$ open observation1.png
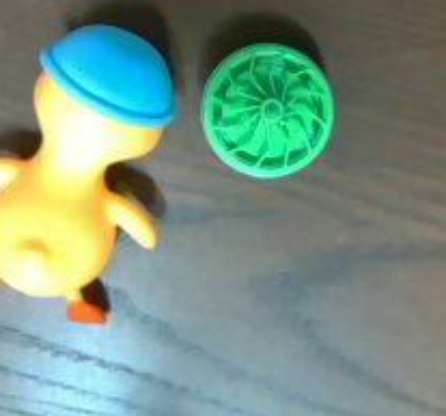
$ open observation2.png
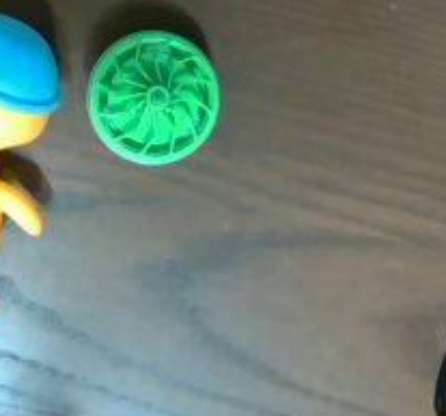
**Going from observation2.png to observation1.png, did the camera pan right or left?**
left

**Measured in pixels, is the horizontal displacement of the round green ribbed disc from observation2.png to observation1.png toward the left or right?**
right

